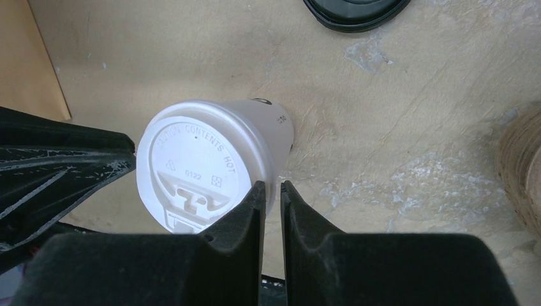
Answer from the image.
the white-lidded cup lateral side vs the fingertips ... Left
sideways offset of the black lid from fingertips ... 5.3 cm to the right
TCP advance needed to reach the black lid ... 11.4 cm
